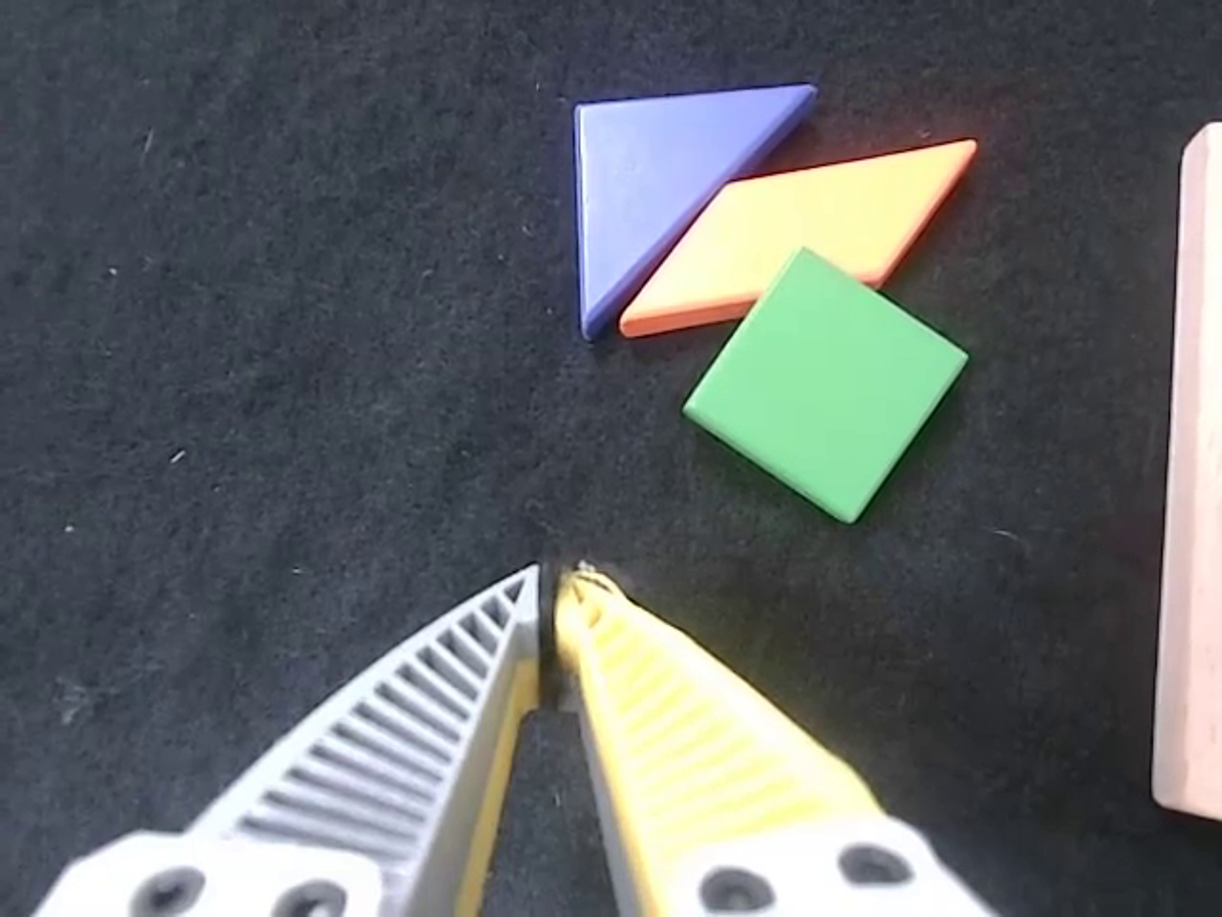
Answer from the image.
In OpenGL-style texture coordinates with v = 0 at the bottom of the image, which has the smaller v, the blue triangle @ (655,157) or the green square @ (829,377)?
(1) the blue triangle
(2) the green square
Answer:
2
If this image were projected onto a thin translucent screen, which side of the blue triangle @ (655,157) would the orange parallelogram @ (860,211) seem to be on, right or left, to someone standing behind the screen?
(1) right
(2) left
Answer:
2
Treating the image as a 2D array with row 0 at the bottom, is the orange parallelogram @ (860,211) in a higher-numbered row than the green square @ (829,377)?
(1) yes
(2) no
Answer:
1
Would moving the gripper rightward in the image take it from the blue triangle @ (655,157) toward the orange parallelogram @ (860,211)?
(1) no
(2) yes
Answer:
2
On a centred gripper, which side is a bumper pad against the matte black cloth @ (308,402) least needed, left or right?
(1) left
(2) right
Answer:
2
